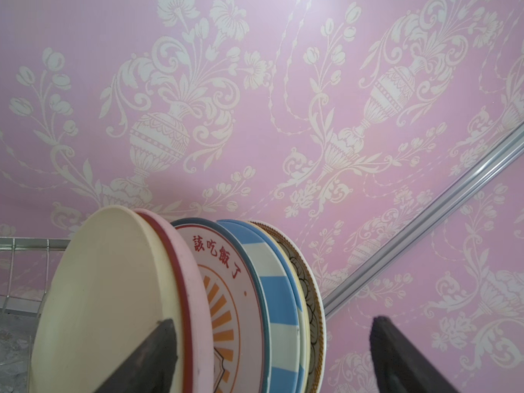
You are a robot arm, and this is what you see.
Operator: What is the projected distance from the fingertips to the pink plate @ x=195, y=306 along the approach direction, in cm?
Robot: Around 3.4 cm forward.
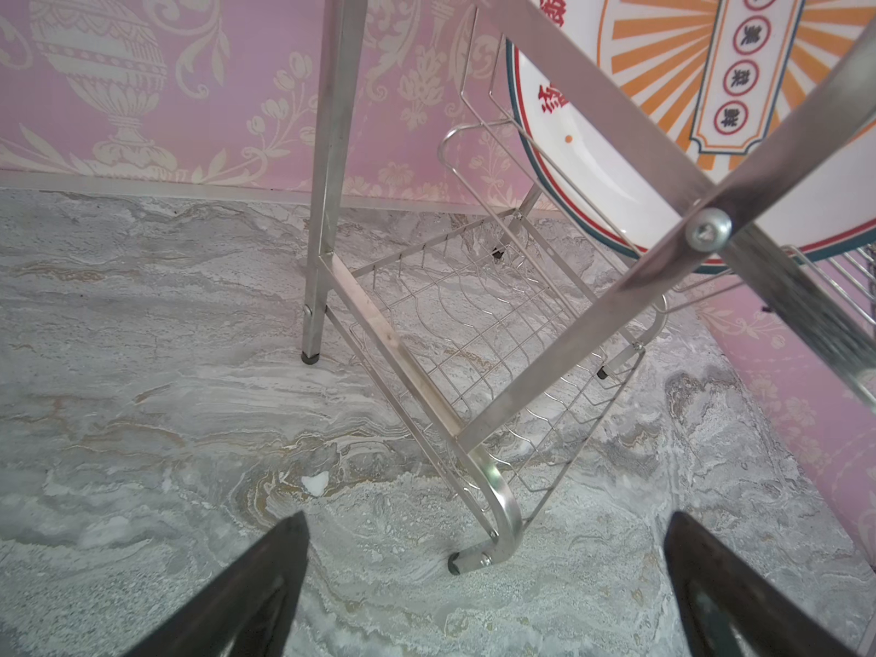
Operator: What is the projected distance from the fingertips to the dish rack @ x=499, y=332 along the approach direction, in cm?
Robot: Around 37.4 cm forward.
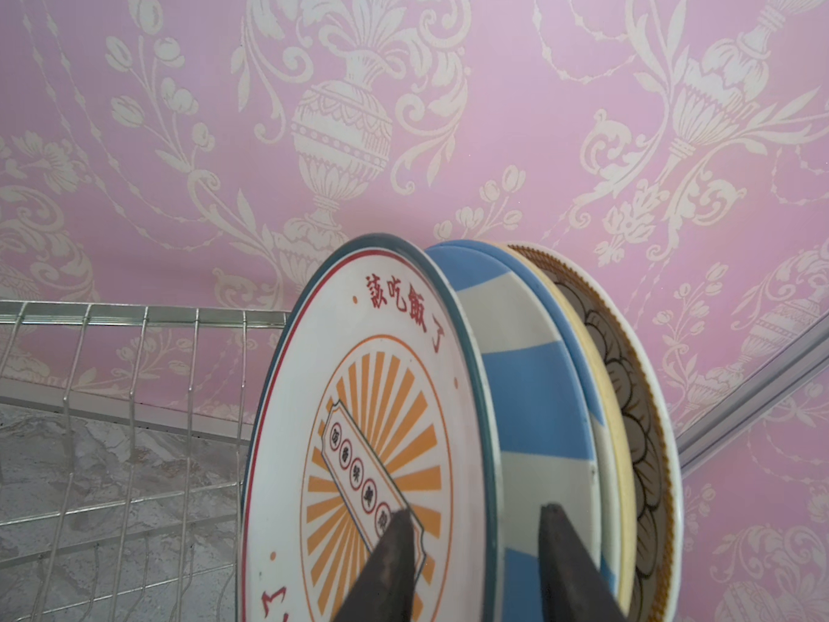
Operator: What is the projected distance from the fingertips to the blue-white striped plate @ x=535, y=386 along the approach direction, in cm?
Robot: Around 5.2 cm forward.
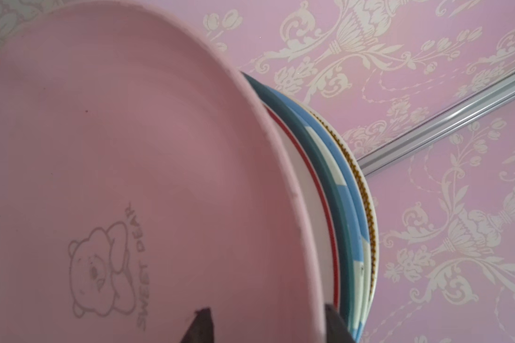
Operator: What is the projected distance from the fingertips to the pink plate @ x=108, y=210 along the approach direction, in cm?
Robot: Around 4.6 cm forward.
